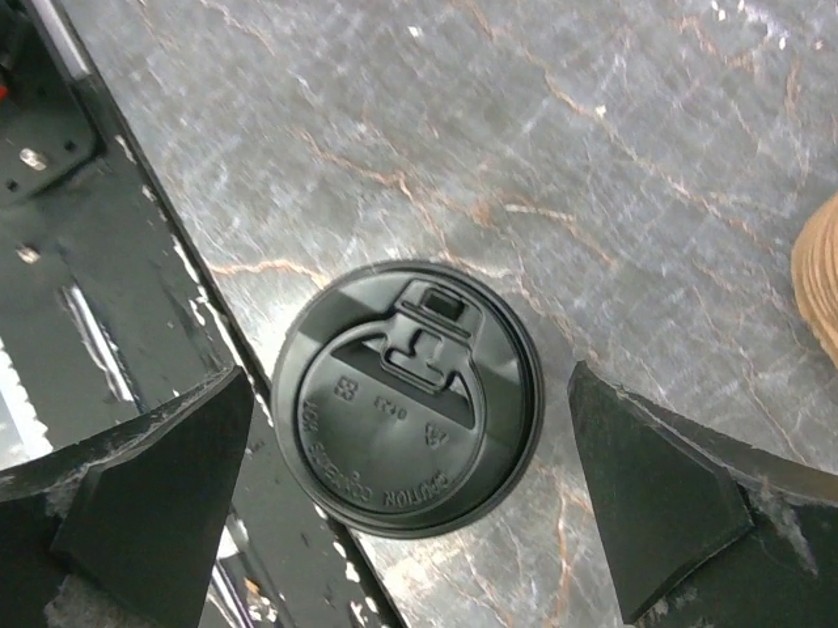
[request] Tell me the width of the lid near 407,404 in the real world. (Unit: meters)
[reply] 0.088 meters.
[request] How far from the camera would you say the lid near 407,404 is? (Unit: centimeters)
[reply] 17.5 centimeters.
